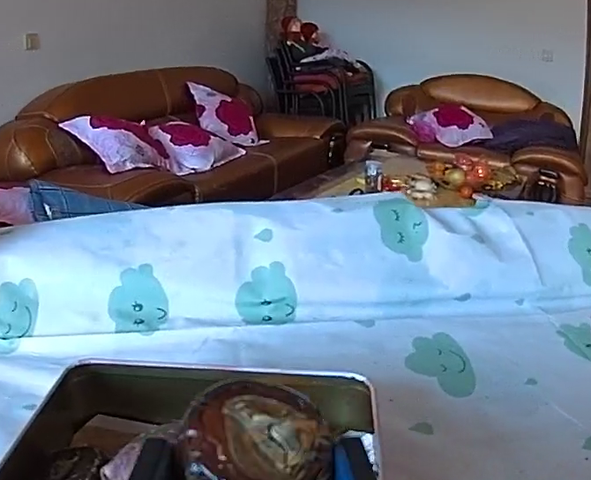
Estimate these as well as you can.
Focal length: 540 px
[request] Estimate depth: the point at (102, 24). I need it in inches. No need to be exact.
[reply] 110 inches.
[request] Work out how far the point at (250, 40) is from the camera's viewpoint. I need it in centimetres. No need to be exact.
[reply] 416 centimetres.
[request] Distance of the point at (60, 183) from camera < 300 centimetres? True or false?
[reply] True.
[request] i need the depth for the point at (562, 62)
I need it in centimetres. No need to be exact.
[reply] 362 centimetres.
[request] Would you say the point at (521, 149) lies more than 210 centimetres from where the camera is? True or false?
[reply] True.
